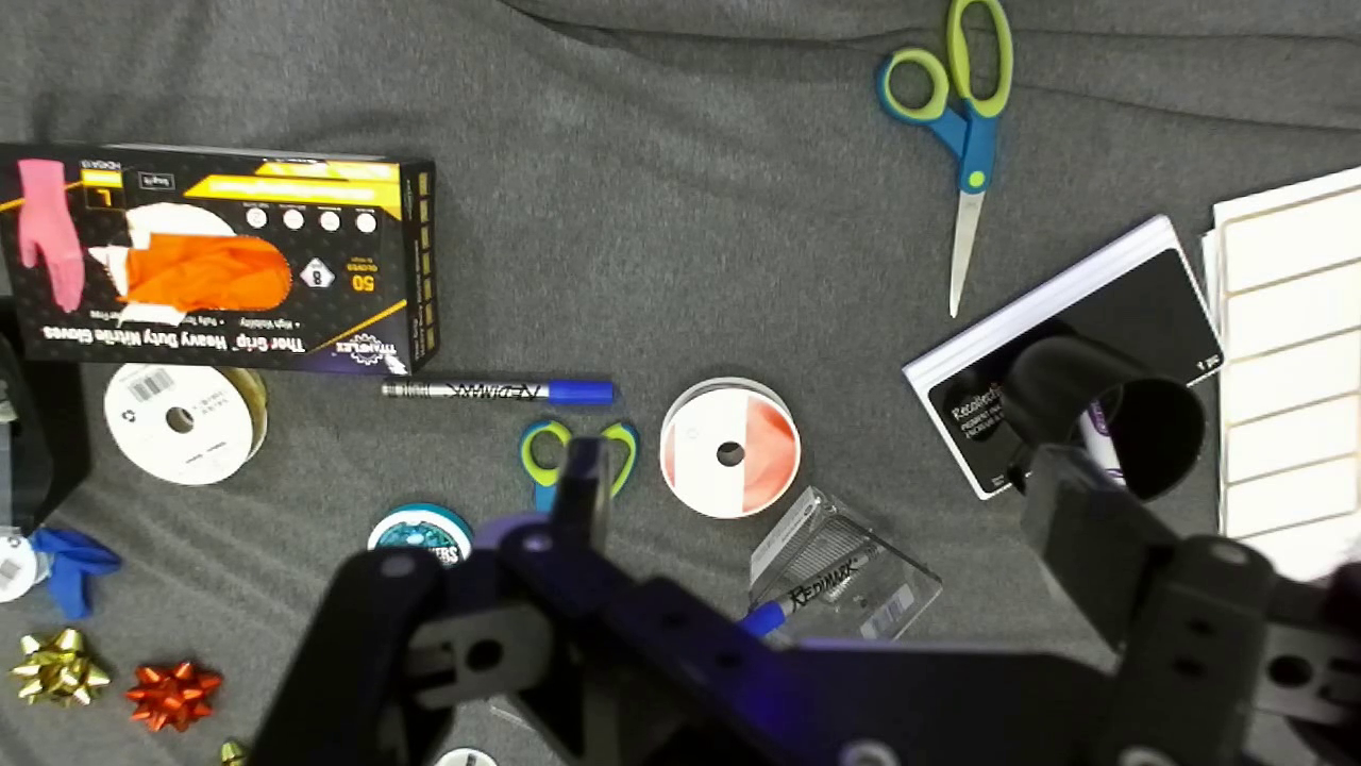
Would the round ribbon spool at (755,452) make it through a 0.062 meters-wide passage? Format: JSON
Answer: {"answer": false}
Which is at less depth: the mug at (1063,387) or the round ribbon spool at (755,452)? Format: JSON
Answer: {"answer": "mug"}
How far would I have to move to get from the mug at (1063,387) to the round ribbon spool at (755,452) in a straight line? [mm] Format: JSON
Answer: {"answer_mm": 205}
